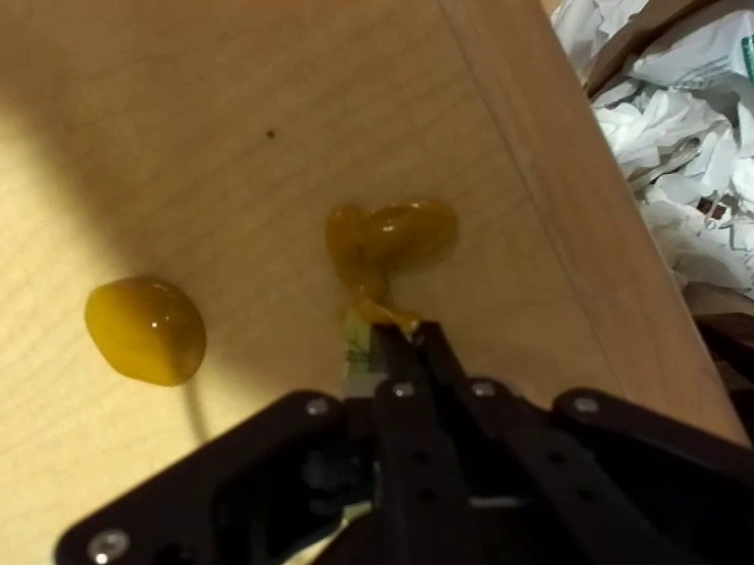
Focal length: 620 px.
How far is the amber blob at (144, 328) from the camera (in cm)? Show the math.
Physical size ≈ 3.7 cm
Endpoints: (132, 378), (158, 279)
Size in the image = √((158 − 132)² + (378 − 279)²) = 102 px
Distance = focal length × physical size / size in the image = 620 × 3.7 / 102 = 22.5 cm
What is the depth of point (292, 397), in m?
0.121
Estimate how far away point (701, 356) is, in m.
0.173
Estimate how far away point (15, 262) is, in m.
0.241
